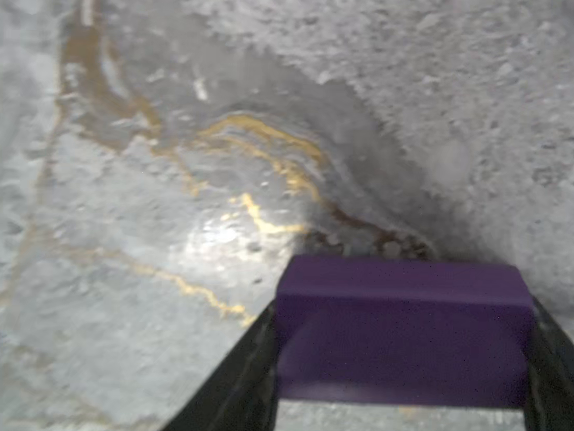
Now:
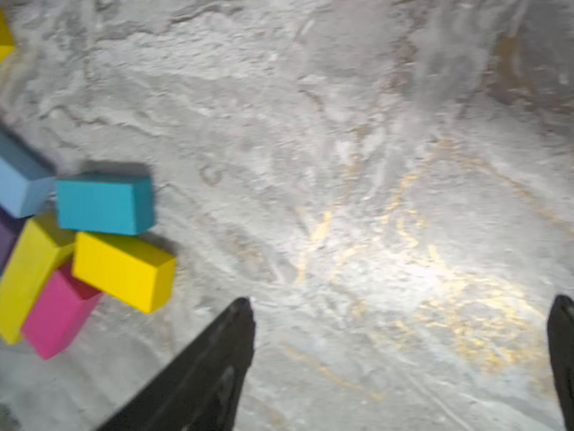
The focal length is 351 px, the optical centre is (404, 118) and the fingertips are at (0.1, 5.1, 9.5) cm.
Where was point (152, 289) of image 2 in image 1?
out of view
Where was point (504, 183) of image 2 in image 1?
[155, 277]
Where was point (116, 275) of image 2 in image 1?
out of view
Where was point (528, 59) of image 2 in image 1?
[131, 63]
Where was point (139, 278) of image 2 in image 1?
out of view
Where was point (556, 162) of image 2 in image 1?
[227, 231]
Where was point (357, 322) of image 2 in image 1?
out of view
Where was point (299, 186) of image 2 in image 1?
out of view
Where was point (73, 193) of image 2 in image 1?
out of view
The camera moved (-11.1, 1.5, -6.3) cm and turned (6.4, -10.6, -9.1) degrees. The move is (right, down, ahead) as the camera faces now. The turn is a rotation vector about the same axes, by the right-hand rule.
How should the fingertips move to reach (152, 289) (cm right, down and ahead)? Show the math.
Match in image 1: out of view, so can't triangulate
Estimated depth ~ 20.7 cm
Right of the camera ~ -14.9 cm
Down from the camera ~ 9.4 cm
Offset = (right, down, depth) - fingertips = (-14.9, 9.4, 20.7) - (0.1, 5.1, 9.5) = (-15.0, 4.3, 11.2) cm
Is that point where the fingertips would close? no
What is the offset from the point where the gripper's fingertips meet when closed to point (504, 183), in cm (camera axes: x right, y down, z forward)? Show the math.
Match in image 1: (155, 277)
Lens distortion: small
Without the rotation = (155, 277) rotated by (-6.4, 10.6, 9.1) degrees = (210, 271)
Parallax in x = 210 - 504 = -294 px
Pixels from centre = 210 - 404 = -194 px
Depth = (focal length * move right - pixels from centre * move ahead) / parallax = (351 * (-11.1) - (-194) * (-6.3)) / (-294) = (-3896.1 - 1222.2) / (-294) = -5118.3 / (-294) = 17.4 cm
Right of the camera ~ 5.0 cm
Down from the camera ~ 3.0 cm
Offset = (right, down, depth) - fingertips = (5.0, 3.0, 17.4) - (0.1, 5.1, 9.5) = (4.9, -2.1, 7.9) cm
Is that point where the fingertips would close? no
